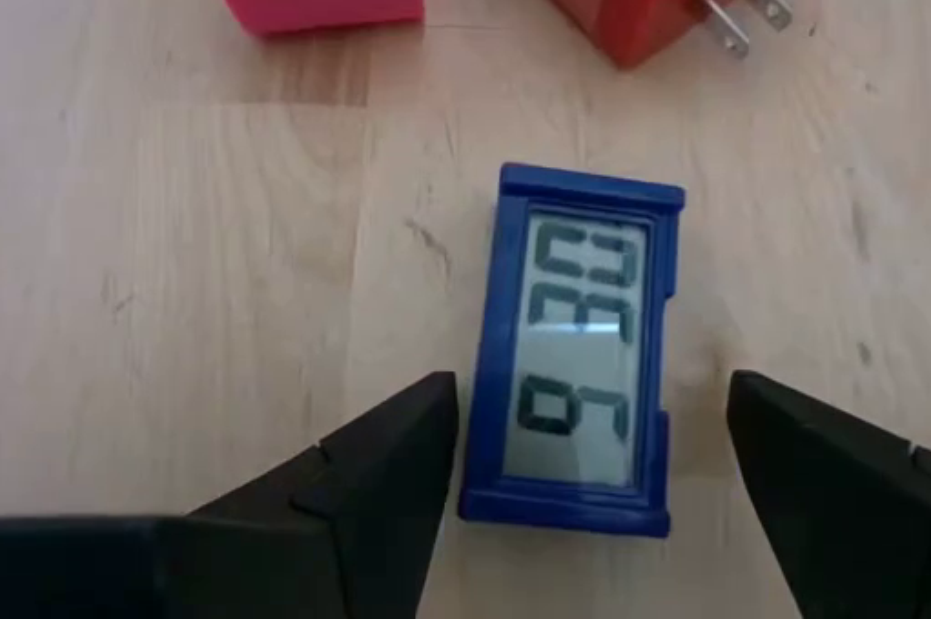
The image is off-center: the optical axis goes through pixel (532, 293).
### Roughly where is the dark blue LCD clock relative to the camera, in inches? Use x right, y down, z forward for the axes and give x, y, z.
(0.2, 0.9, 3.9)

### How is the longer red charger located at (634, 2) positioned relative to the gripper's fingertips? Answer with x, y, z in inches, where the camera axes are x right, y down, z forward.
(0.3, -3.0, 0.2)

